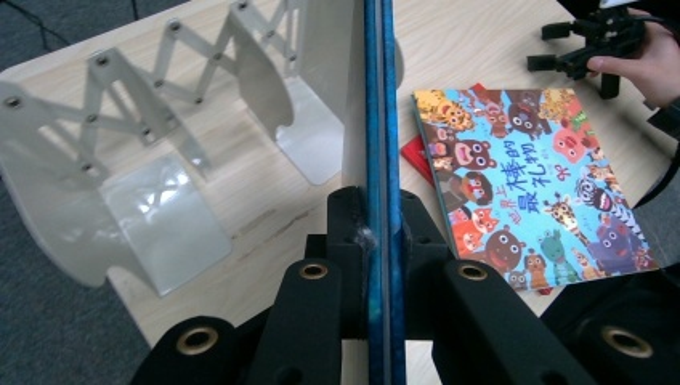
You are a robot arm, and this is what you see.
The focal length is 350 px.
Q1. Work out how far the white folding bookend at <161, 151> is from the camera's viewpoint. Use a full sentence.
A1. In this image, the depth of the white folding bookend at <161, 151> is roughly 394 mm.

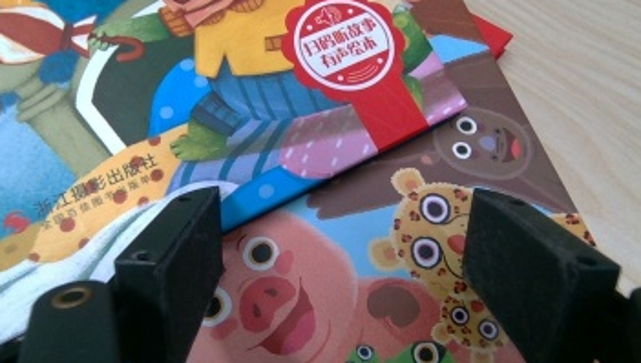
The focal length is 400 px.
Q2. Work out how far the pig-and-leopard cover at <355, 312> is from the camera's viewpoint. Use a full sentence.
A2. In this image, the depth of the pig-and-leopard cover at <355, 312> is roughly 100 mm.

